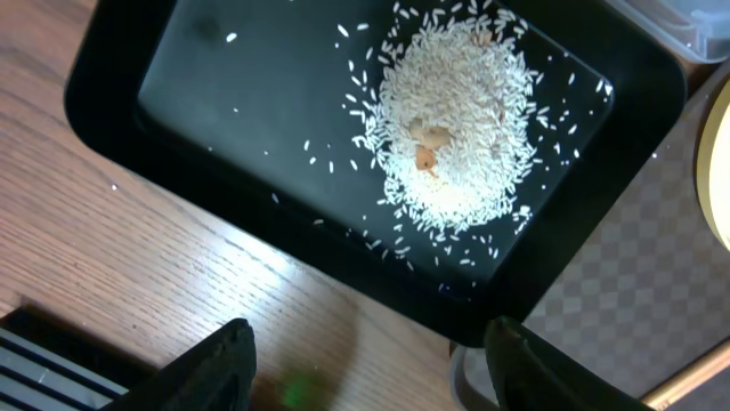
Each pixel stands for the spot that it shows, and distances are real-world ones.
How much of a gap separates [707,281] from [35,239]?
0.45m

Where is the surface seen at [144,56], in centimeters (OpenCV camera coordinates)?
(-12.4, -8.3, 20.4)

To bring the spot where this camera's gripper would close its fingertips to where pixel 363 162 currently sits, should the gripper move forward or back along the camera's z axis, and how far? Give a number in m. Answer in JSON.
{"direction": "forward", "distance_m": 0.131}

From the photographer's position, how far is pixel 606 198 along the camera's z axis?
206 mm

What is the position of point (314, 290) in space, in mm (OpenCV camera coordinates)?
(-37, 57, 252)

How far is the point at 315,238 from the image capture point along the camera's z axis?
23.0 cm

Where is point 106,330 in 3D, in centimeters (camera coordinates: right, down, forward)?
(-18.3, 8.7, 25.7)

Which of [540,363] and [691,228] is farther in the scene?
[691,228]

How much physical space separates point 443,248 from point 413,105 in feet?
0.30

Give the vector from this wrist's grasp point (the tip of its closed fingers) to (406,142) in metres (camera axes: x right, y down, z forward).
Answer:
(0.024, -0.071, 0.123)

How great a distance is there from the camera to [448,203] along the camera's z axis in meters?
0.23

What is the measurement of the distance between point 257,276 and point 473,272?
0.14 metres

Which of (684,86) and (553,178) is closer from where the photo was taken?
(684,86)

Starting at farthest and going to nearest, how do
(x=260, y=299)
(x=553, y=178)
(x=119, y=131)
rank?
(x=260, y=299), (x=553, y=178), (x=119, y=131)

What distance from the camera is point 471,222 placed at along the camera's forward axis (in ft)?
0.78

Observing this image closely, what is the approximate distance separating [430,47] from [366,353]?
20.6 cm

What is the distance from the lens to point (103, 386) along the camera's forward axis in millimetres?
246

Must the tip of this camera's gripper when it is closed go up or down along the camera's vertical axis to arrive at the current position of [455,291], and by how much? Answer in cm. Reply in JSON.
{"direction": "down", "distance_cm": 2.4}

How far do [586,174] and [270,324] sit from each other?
227 millimetres

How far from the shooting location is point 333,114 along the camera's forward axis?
0.22 m

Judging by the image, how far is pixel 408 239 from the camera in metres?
0.24

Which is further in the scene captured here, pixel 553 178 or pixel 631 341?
pixel 631 341

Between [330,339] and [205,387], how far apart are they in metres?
0.20

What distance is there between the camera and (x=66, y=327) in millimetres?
256

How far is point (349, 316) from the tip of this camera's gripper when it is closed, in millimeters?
168

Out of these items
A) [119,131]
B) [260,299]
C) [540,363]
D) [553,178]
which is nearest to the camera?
[540,363]

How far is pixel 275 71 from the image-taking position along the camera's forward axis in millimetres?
212
